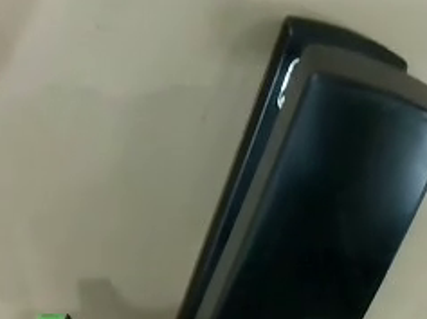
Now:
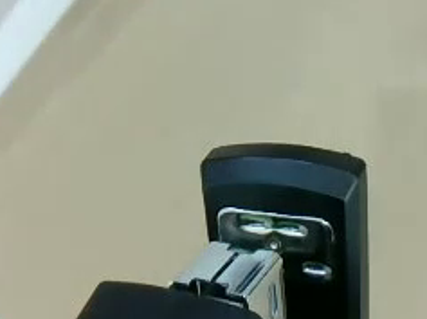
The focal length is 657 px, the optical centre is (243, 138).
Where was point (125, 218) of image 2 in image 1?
out of view
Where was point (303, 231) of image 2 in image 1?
moved
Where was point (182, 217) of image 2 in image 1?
out of view
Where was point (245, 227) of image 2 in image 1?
moved
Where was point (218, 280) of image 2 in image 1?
on the gripper
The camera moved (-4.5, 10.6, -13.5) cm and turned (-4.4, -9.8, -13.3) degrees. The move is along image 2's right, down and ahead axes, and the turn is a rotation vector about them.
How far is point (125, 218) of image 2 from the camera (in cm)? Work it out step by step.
In image 1: out of view, so can't triangulate
Depth ≈ 35.7 cm
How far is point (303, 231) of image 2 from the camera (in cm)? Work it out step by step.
In image 1: it moved, so can't triangulate
Depth ≈ 11.5 cm
